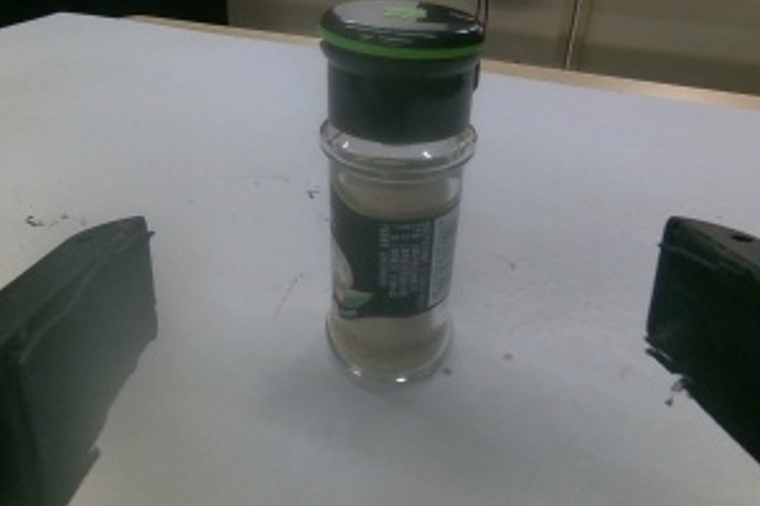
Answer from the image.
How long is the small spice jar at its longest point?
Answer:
~0.111 meters
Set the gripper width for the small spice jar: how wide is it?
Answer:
~0.034 meters
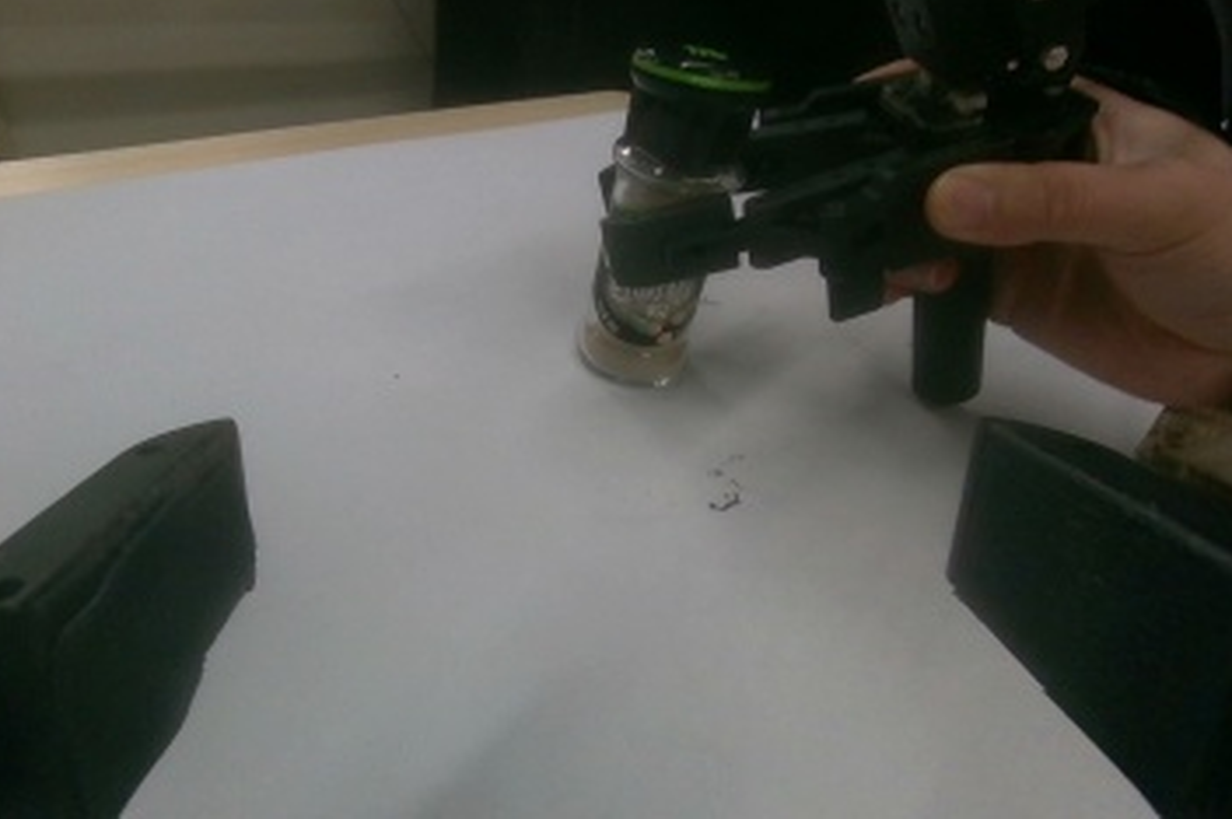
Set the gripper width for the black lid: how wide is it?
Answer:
~0.036 meters
